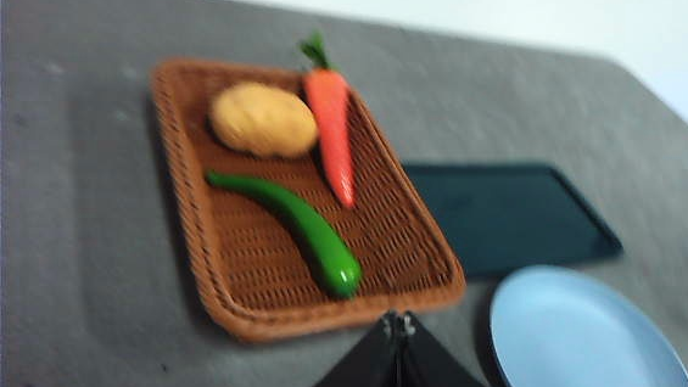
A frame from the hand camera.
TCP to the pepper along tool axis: 27.6 centimetres.
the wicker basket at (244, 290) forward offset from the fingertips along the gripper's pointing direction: 24.1 centimetres.
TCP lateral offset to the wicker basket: 11.2 centimetres left.
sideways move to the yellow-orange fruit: 11.6 centimetres left.
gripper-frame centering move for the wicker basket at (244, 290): 11.2 centimetres left, then 11.7 centimetres down.
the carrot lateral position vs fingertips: 6.1 centimetres left.
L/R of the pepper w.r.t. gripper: Left.
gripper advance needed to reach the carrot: 39.3 centimetres.
